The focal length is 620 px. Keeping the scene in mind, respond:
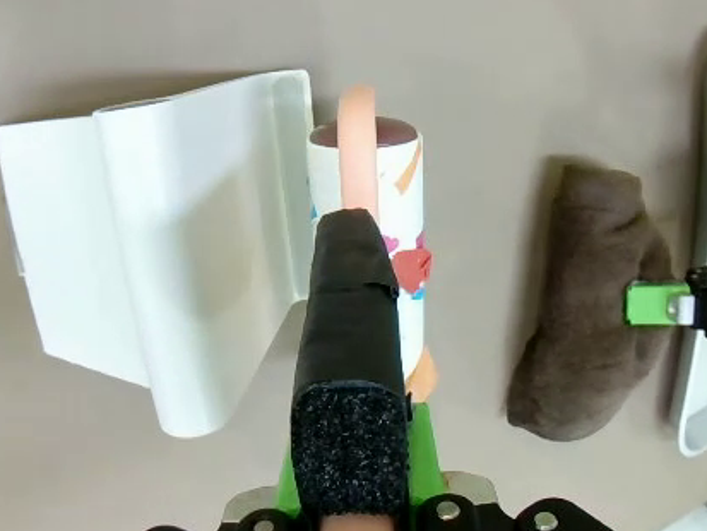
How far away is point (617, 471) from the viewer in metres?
0.49

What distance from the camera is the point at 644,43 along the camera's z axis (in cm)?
35.7

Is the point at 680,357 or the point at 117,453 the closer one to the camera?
the point at 117,453

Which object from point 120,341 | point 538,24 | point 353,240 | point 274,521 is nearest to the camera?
point 274,521

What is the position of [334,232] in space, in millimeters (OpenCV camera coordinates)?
(-5, -9, 164)

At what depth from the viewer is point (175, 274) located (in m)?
0.18

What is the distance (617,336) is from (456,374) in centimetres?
9.9

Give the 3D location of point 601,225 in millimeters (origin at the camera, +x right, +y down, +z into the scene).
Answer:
(141, -24, 332)

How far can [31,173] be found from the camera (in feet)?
0.71

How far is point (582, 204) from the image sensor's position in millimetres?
336

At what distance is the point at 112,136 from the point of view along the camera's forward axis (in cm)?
16.3

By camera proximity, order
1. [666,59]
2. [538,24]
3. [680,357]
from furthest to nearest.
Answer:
1. [680,357]
2. [666,59]
3. [538,24]

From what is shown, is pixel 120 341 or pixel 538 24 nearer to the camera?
pixel 120 341

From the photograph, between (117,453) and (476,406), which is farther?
(476,406)

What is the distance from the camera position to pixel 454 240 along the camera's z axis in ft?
1.10

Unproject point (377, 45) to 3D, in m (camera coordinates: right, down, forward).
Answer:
(0.012, -0.106, 0.284)

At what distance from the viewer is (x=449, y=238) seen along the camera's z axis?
334 mm

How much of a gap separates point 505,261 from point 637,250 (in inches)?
3.07

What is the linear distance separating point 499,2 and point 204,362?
241 mm

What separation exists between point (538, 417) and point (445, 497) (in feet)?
0.91

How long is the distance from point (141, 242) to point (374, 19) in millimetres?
169

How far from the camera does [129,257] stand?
0.576 feet

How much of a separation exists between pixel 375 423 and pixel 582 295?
0.880ft
